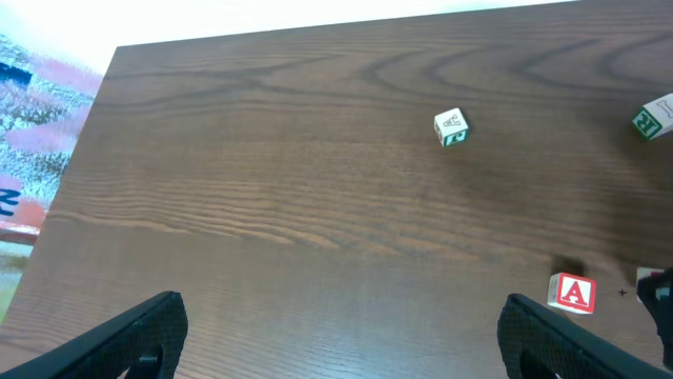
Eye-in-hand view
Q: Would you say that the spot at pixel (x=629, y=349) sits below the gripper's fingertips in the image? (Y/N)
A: Y.
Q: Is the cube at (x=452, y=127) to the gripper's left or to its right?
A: Right, as far as I can tell.
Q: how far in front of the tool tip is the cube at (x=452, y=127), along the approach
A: The cube at (x=452, y=127) is 31.8 centimeters ahead.
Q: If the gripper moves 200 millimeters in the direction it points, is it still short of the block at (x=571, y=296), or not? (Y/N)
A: N
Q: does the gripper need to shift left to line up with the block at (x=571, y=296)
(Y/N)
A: N
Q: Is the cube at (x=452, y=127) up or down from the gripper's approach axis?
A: In the end effector's frame, the vertical direction toward the cube at (x=452, y=127) is down.
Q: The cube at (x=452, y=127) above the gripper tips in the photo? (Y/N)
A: Y.
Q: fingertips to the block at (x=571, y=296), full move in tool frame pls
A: It's 21.4 centimeters to the right, 15.3 centimeters down and 16.6 centimeters forward in the gripper's frame.
